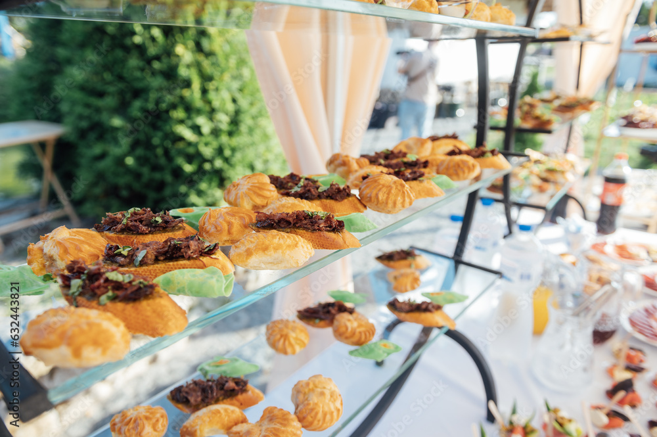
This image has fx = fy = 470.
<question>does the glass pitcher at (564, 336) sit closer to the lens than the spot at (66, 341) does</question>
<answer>Nope</answer>
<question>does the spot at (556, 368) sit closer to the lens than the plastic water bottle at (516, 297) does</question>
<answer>Yep</answer>
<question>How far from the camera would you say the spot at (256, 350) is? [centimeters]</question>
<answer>78.1 centimeters</answer>
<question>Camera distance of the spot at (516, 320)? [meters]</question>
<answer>1.028 meters</answer>
